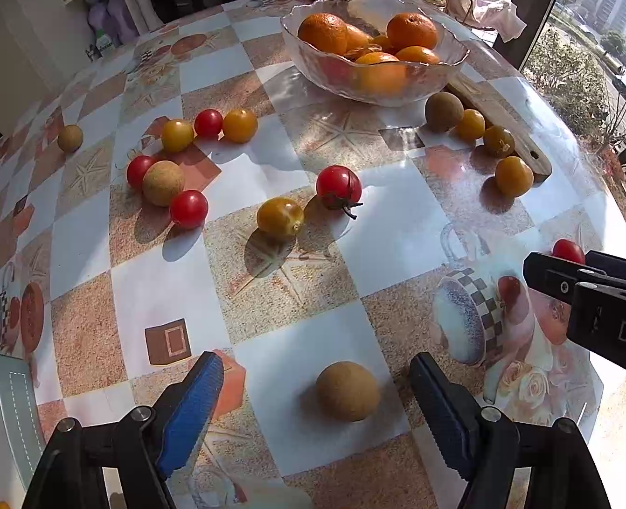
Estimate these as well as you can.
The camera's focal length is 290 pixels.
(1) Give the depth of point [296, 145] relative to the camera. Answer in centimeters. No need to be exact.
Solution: 16 cm
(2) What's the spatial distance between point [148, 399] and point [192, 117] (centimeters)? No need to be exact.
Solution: 18 cm
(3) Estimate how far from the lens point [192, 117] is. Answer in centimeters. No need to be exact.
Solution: 18 cm
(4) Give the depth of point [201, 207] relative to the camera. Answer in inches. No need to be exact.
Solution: 5 in
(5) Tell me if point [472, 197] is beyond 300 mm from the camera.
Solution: No
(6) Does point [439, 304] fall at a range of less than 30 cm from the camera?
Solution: Yes
